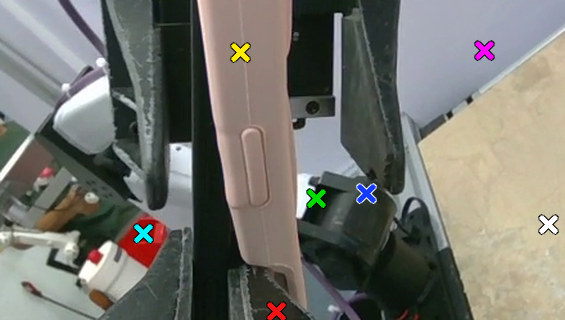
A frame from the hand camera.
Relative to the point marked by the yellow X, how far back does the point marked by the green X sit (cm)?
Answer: 41.7 cm
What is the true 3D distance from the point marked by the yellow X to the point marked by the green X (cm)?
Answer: 42.1 cm
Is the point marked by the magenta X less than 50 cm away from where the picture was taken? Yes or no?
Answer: no
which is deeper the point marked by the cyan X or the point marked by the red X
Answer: the point marked by the cyan X
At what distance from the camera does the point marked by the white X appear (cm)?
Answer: 50.2 cm
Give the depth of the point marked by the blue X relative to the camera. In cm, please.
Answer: 49.9 cm
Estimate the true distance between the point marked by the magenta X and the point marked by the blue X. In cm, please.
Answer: 33.5 cm
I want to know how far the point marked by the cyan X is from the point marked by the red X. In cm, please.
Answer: 135.8 cm
